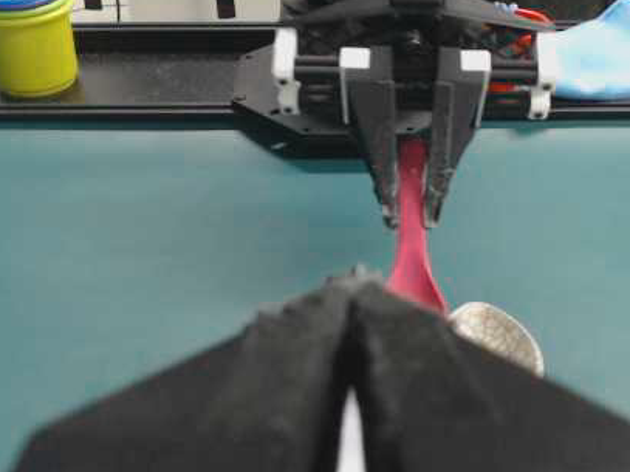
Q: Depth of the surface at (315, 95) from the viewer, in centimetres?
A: 49.1 cm.
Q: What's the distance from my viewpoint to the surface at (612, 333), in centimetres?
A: Looks like 57.1 cm.
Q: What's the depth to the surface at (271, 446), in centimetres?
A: Approximately 6.8 cm.
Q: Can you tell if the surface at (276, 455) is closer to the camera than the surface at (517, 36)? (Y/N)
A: Y.
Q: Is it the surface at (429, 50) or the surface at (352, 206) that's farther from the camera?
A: The surface at (352, 206) is further away.
